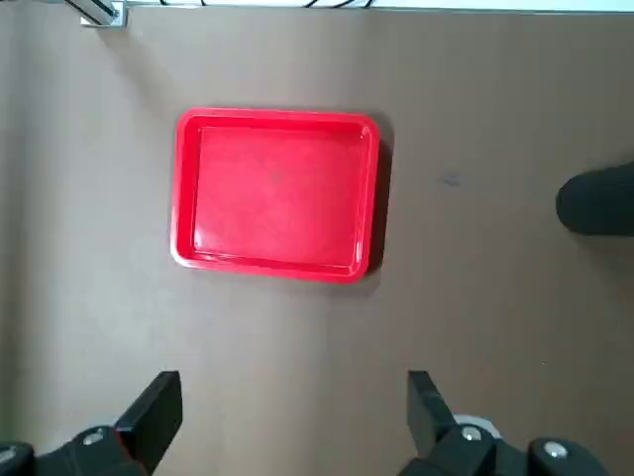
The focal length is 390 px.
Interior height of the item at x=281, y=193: 0.030 m
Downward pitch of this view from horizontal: 82 deg
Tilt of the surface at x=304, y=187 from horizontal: 0 deg
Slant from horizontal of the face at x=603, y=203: 87 deg
